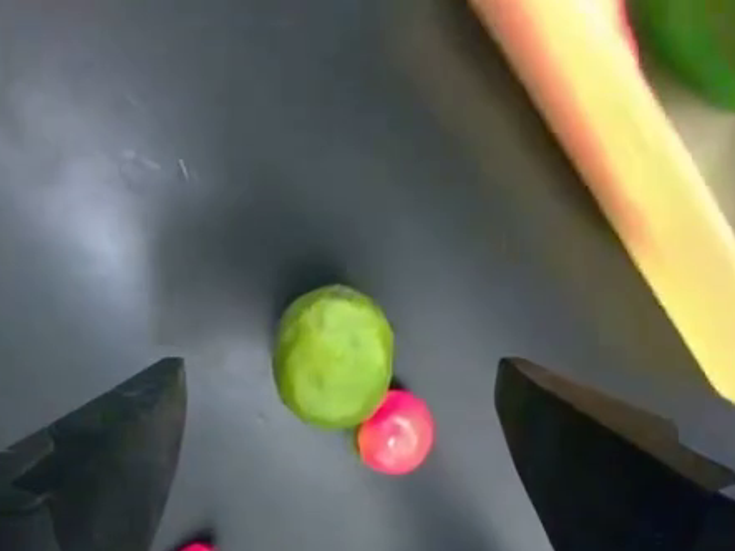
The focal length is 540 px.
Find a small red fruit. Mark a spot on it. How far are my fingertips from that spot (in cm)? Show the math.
Where the fingertips would meet: pixel (355, 386), depth ~ 10.9 cm
Small red fruit: pixel (395, 433), depth ~ 20.1 cm
Forward = object depth - fingertip depth = 20.1 - 10.9 = 9.2 cm
Right of the fingertips ~ 2.4 cm
Down from the fingertips ~ 3.4 cm
Distance = sqrt(forward**2 + right**2 + down**2) = sqrt(9.2**2 + 2.4**2 + 3.4**2) = 10.1 cm
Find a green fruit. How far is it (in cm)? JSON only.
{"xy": [334, 352], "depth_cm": 18.4}
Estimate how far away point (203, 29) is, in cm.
20.3
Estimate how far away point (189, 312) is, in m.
0.219
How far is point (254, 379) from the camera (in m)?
0.225
